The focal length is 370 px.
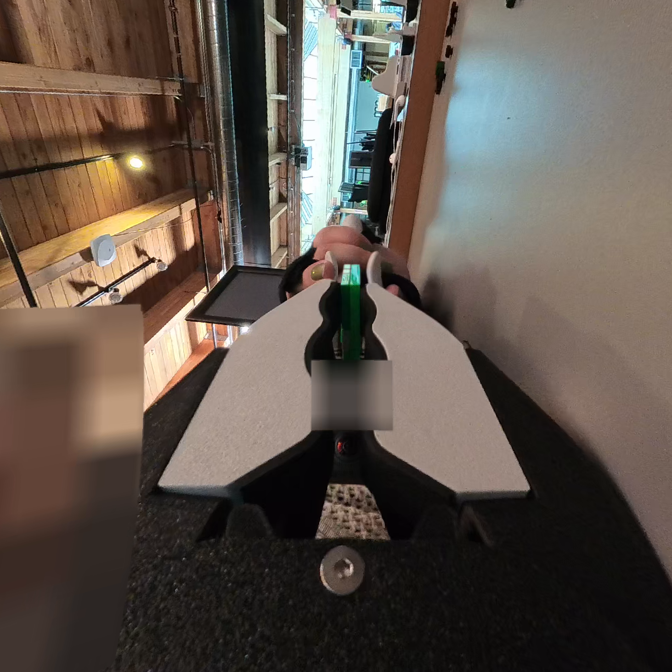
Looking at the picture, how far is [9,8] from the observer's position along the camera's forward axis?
251.6cm

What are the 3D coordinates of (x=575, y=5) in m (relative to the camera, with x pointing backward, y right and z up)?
(-0.096, 0.068, 0.093)

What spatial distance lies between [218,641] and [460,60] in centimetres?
34.9

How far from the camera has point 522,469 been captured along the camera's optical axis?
0.220ft

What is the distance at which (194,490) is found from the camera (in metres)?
0.065

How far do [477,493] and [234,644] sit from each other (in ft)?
0.135

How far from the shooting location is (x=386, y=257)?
0.756 ft

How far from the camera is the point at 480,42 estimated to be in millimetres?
206

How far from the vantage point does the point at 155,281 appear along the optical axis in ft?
15.527

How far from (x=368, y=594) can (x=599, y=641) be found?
0.027 m

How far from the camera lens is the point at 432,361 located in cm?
9.1

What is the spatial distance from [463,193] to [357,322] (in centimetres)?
13.5

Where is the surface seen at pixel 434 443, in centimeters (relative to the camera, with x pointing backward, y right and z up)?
(-7.2, 1.9, -2.0)

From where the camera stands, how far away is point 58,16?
2.858m

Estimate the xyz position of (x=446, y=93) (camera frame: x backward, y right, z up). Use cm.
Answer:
(-32.2, 10.2, 22.3)

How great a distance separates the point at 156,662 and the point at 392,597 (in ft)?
0.091

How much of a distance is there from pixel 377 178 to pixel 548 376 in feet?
1.893

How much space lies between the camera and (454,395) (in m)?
0.082
